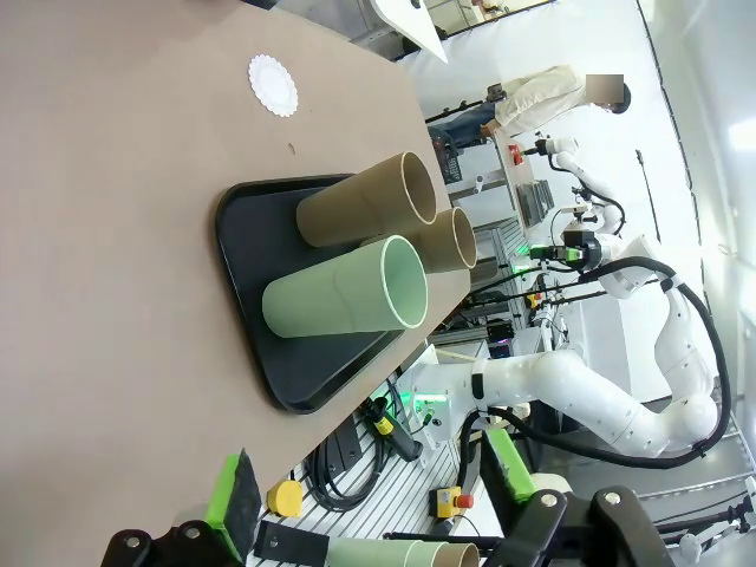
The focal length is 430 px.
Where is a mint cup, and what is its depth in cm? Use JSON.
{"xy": [369, 289], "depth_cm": 36.1}
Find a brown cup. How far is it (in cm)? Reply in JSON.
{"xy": [386, 200], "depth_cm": 44.5}
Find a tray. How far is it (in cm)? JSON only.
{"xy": [261, 245], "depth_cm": 46.0}
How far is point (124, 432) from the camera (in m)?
0.284
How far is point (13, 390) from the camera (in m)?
0.213
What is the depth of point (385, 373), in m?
0.636
